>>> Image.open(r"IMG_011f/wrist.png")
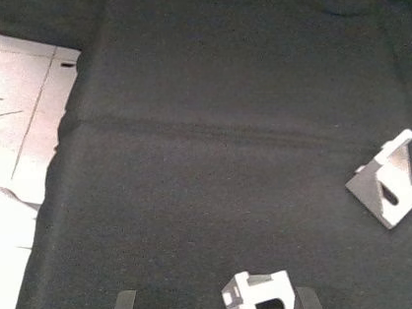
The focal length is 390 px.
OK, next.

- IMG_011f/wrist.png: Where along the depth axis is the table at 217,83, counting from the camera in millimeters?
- The camera is 291 mm from the table at 217,83.
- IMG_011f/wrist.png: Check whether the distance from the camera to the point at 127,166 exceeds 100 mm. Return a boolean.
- True
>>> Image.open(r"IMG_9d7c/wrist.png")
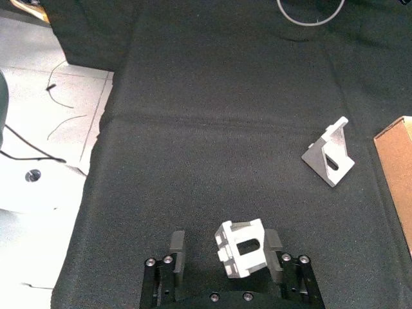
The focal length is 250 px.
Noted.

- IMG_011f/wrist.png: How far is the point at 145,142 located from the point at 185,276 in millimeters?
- Straight line: 92 mm.
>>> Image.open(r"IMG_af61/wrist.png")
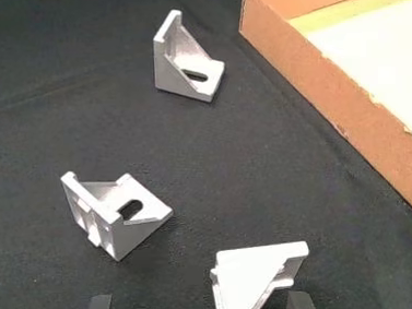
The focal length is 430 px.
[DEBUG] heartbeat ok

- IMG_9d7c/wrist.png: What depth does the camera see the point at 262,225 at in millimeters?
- That's 210 mm.
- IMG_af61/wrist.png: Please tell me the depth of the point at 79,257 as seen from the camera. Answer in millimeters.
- Looks like 212 mm.
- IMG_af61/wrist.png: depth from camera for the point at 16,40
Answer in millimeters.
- 312 mm.
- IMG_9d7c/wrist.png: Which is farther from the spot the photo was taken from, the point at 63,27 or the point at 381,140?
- The point at 63,27 lies farther out.
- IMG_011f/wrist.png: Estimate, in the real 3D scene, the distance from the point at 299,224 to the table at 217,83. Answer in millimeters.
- Around 118 mm.
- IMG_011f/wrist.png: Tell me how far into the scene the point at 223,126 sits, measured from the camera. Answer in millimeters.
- Estimated at 273 mm.
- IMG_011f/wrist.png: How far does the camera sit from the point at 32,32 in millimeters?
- About 1251 mm from the camera.
